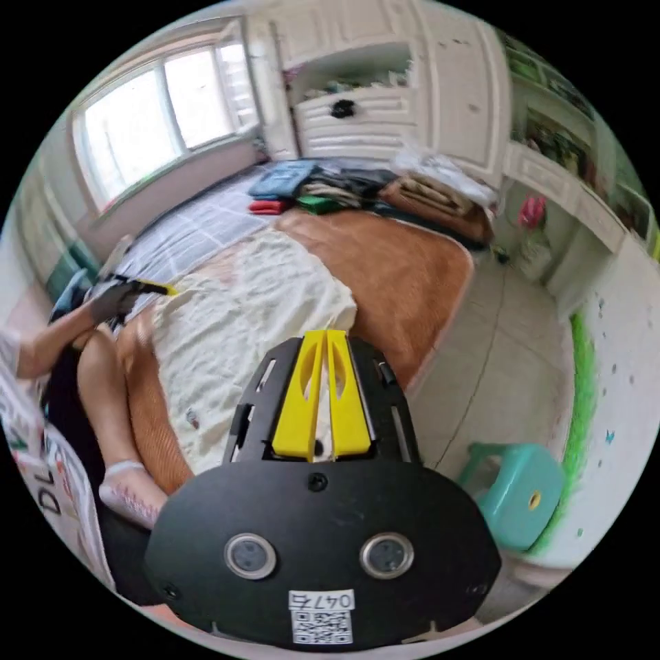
The Euclidean distance from the tiled floor at (481, 357) to the spot at pixel (166, 353) measures 1158 mm.
The tiled floor at (481, 357) appears at a camera distance of 757 mm.
The extra depth of the spot at pixel (331, 184) over the spot at pixel (166, 353) is 265 mm.
The spot at pixel (392, 257) and the spot at pixel (244, 222) are 605 mm apart.
The spot at pixel (427, 187) lies at roughly 404 mm from the camera.
distance from the spot at pixel (390, 240) to the spot at pixel (427, 187) is roughly 203 mm
Of the spot at pixel (392, 257) and the spot at pixel (244, 222), the one with the larger depth is the spot at pixel (244, 222).
The spot at pixel (447, 179) appears at a camera distance of 385 mm.
